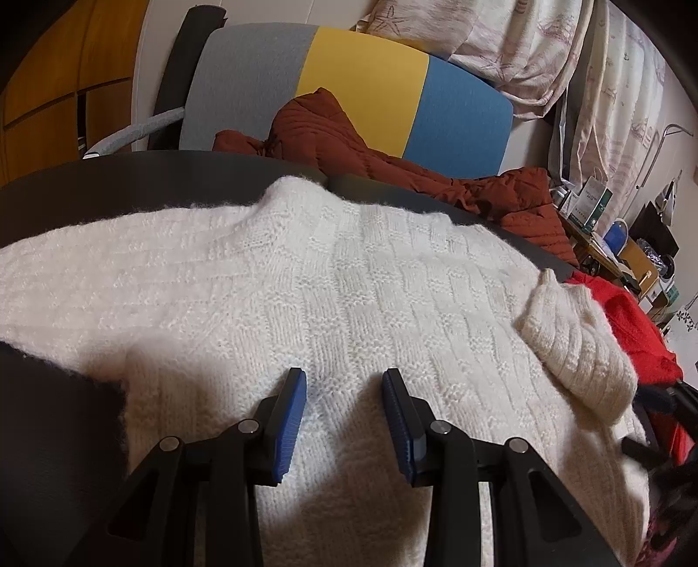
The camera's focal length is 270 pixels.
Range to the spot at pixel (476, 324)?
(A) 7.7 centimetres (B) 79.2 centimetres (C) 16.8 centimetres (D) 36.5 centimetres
C
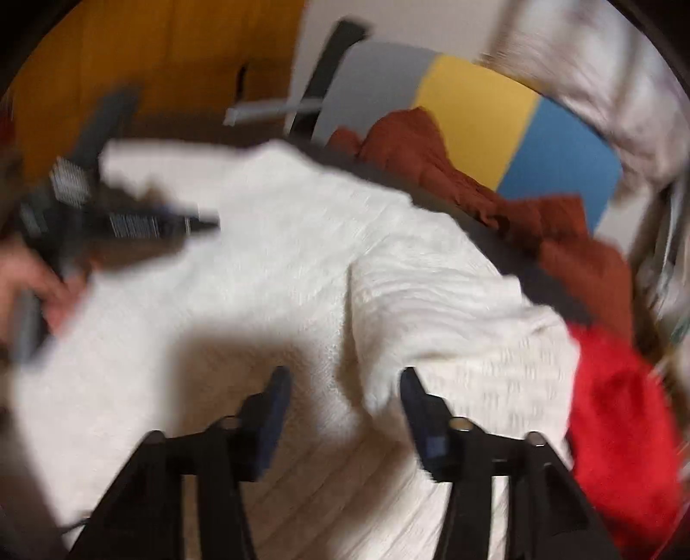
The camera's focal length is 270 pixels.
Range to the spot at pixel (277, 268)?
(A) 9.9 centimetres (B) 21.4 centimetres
B
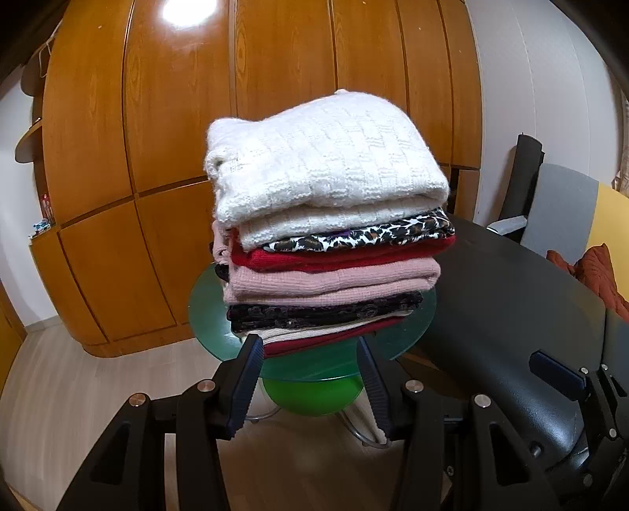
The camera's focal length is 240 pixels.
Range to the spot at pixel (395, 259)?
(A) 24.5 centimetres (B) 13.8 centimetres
A
